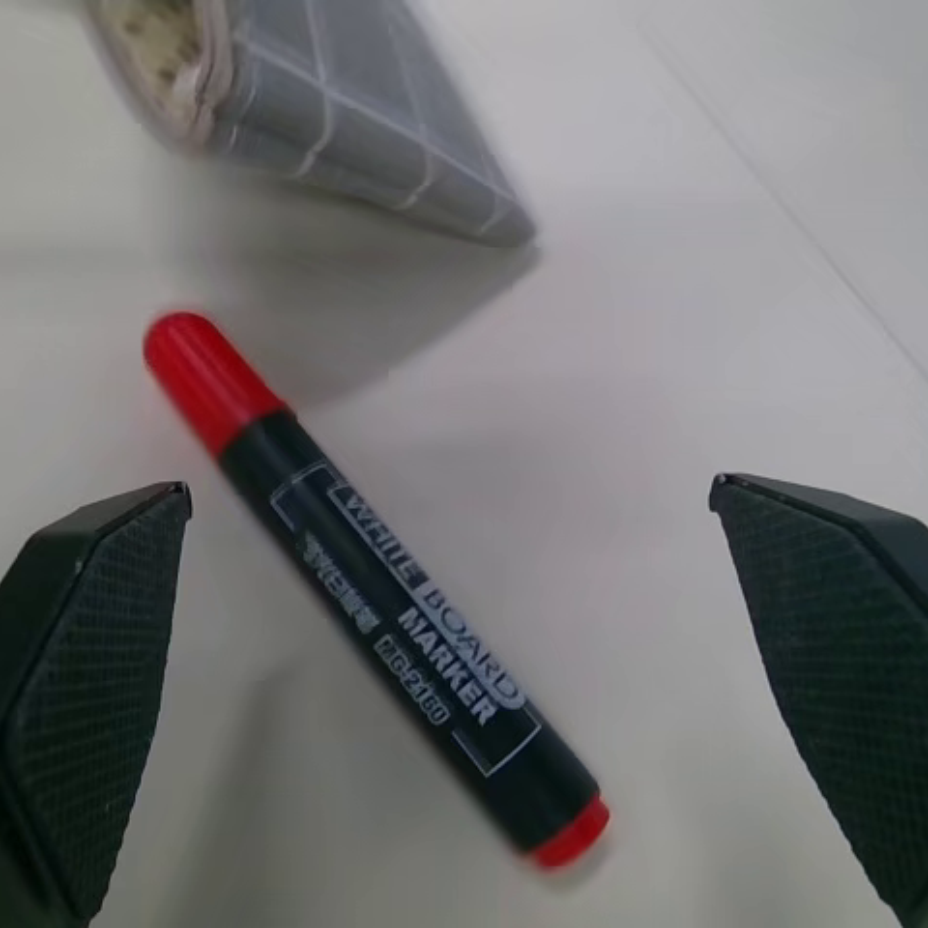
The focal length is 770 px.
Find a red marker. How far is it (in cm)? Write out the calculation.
Position in the image: (368, 646)
Edges: (157, 320), (585, 851)
Apparent size = √((585 − 157)² + (851 − 320)²) = 682 px
Actual size ≈ 12.3 cm
Distance from the camera = focal length × actual size / apparent size = 770 × 12.3 / 682 = 13.9 cm
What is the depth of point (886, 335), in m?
0.26
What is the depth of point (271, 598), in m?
0.14
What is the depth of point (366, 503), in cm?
14.4
